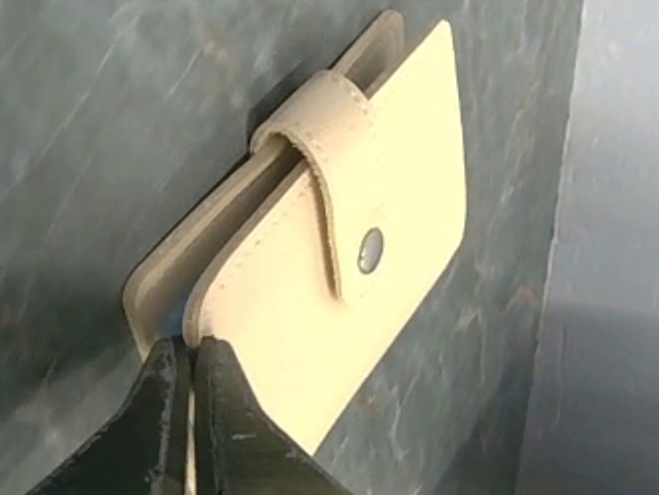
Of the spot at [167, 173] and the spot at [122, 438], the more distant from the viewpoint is the spot at [167, 173].
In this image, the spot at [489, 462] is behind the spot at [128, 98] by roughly 32.8 centimetres.
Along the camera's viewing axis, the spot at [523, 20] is 30.1 centimetres out.
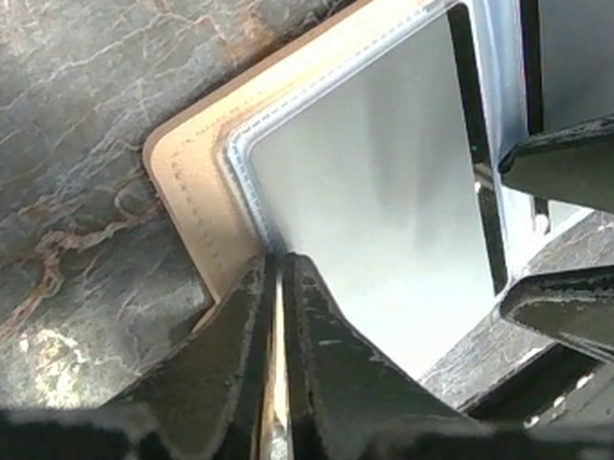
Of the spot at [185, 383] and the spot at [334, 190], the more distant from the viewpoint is the spot at [334, 190].
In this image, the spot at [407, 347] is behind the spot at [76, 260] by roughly 7.1 centimetres.
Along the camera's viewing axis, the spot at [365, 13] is 13.8 centimetres out.
